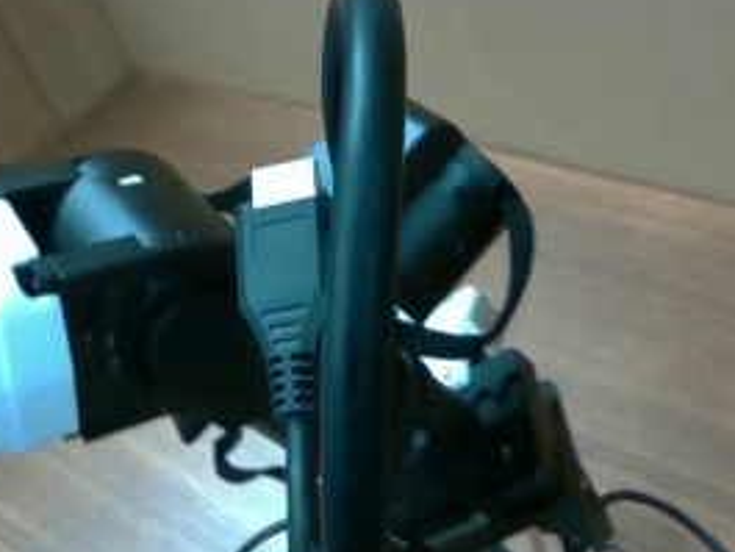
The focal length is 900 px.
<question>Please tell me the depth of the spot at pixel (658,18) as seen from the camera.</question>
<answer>58.4 cm</answer>
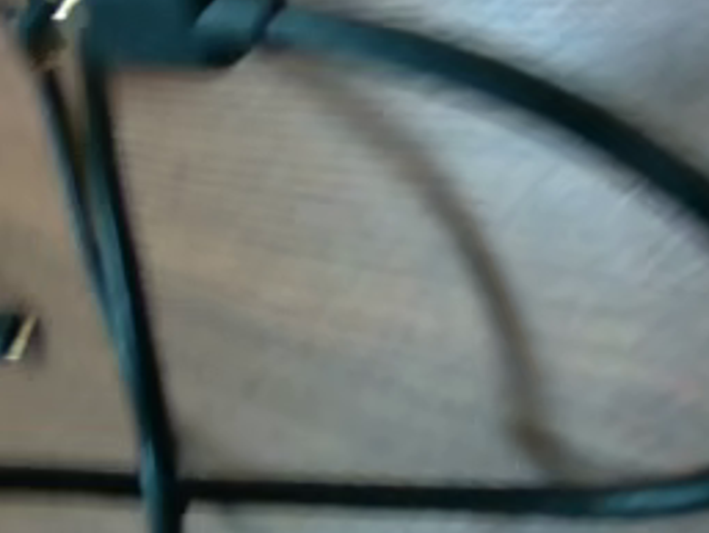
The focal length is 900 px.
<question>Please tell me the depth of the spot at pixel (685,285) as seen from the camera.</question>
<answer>13.2 cm</answer>
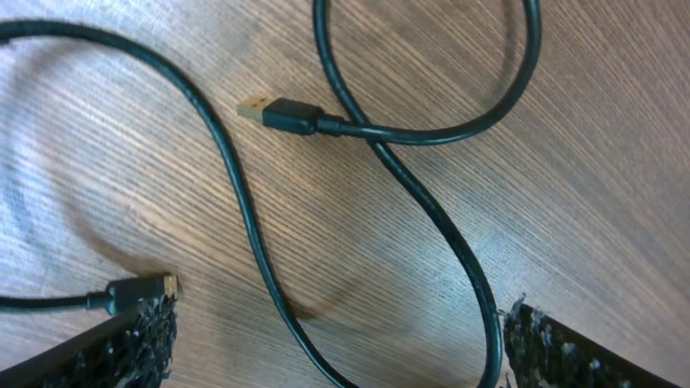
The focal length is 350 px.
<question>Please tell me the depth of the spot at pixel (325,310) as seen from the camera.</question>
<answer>19.1 cm</answer>
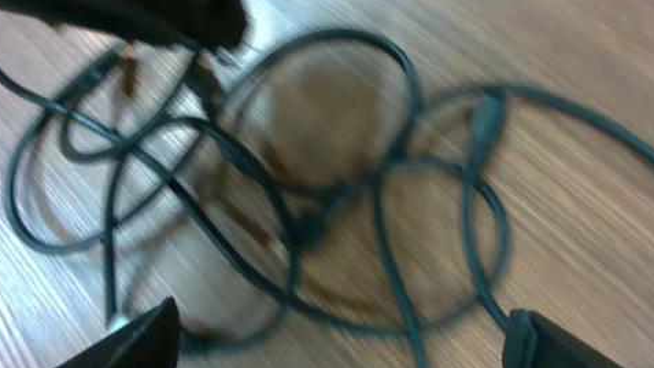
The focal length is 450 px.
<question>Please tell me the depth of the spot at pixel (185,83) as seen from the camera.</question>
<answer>26.2 cm</answer>
